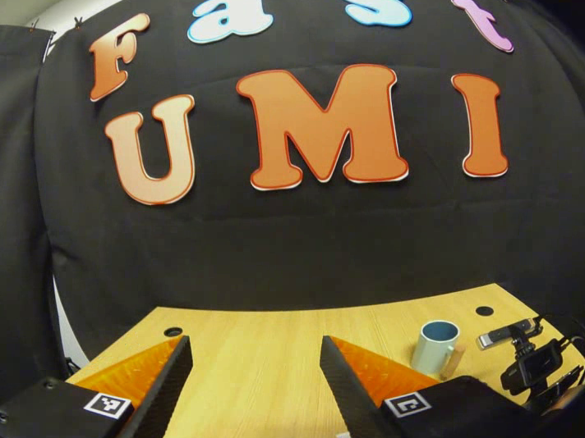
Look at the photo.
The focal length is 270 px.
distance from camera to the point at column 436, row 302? about 60.3 centimetres
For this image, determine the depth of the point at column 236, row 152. about 55.6 centimetres
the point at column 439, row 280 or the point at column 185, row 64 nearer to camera the point at column 185, row 64
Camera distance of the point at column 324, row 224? about 58.9 centimetres
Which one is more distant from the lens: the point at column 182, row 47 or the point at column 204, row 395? the point at column 182, row 47
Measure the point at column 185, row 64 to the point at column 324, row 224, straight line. about 55.4 centimetres
